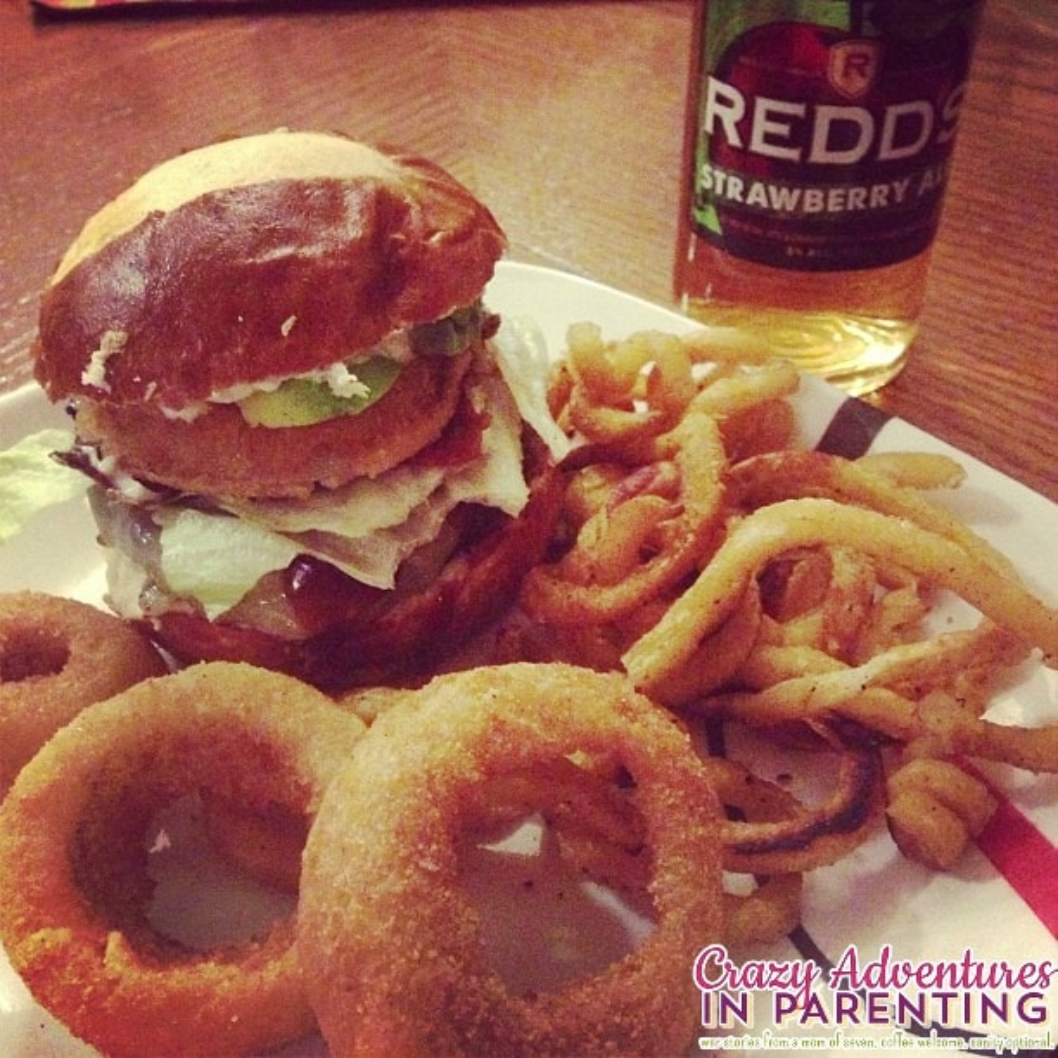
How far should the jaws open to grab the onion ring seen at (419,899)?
around 80 millimetres
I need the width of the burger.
around 100 millimetres
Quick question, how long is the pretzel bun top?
around 96 millimetres
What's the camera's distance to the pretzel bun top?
around 370 millimetres
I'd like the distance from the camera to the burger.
around 381 millimetres
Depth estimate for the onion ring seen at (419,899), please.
around 316 millimetres
